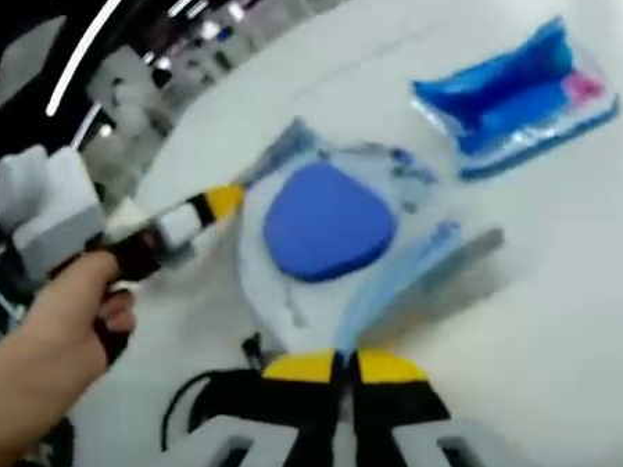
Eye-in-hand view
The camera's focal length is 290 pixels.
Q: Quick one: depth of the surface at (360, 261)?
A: about 15cm
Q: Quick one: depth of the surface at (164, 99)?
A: about 238cm
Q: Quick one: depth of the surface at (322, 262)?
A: about 16cm
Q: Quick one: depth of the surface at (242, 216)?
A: about 24cm
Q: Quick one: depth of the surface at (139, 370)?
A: about 24cm
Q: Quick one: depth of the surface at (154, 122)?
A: about 291cm
